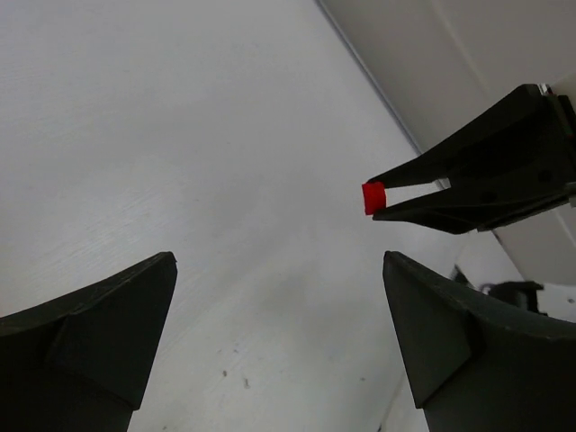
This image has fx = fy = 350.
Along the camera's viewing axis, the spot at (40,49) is 34.9 cm out.
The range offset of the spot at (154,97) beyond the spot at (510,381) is 34.4 cm.
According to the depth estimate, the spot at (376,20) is 70.0 cm from the camera.
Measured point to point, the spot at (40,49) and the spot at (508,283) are 65.2 cm apart.
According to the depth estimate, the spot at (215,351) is 35.9 cm from the camera.
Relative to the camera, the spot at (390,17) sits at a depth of 68.4 cm.
